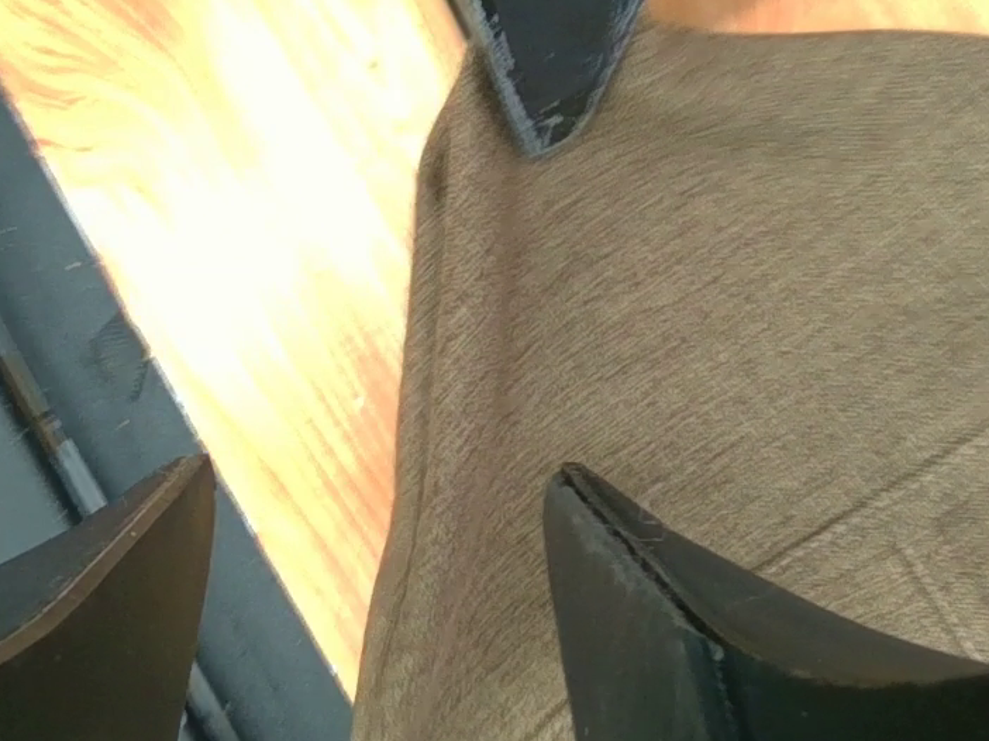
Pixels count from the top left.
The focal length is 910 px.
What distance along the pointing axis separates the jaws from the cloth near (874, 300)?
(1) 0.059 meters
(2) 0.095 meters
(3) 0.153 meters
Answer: 1
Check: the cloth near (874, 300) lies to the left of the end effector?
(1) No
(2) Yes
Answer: 1
